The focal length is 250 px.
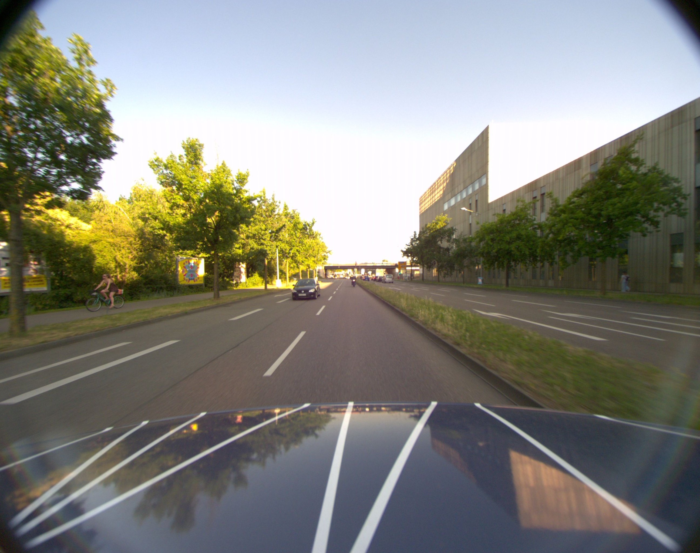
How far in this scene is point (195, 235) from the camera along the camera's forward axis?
14.5m

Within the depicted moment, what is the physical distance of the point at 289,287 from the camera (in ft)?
109

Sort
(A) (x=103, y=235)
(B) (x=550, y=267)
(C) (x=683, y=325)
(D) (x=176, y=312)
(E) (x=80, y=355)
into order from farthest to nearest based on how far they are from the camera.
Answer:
(B) (x=550, y=267) → (A) (x=103, y=235) → (D) (x=176, y=312) → (C) (x=683, y=325) → (E) (x=80, y=355)

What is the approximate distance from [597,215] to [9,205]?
27.1 m

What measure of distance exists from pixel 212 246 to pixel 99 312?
6.60m

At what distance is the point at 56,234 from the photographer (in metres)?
14.7

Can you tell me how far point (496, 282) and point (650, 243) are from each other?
20471 mm

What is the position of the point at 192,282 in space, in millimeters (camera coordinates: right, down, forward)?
(-16331, 328, 25287)

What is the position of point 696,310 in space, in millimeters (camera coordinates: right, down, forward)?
(15694, 1406, 11190)

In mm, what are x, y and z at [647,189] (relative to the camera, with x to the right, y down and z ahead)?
(17057, -5183, 14164)

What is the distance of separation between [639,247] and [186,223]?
112 feet

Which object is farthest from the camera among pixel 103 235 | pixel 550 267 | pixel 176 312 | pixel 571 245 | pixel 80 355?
pixel 550 267

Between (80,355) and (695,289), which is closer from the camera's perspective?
(80,355)

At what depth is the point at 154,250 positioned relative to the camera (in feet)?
62.6

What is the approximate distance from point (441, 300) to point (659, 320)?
8.03 metres

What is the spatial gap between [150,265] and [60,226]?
4927 mm

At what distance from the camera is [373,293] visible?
1854 centimetres

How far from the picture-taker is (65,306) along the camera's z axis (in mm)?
14137

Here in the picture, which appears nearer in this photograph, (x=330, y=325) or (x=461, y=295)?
(x=330, y=325)

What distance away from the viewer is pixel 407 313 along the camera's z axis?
8630mm

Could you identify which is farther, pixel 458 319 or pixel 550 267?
pixel 550 267

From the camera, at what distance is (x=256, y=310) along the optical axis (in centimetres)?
1251

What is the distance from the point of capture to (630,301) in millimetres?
13956
